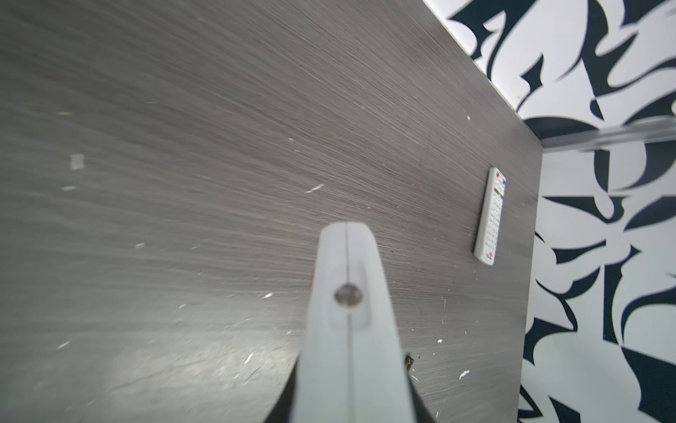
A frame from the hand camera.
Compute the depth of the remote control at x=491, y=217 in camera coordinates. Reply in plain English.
In camera coordinates, the remote control at x=491, y=217 has a depth of 0.467 m.

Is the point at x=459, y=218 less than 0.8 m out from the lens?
Yes

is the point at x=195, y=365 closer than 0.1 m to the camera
No

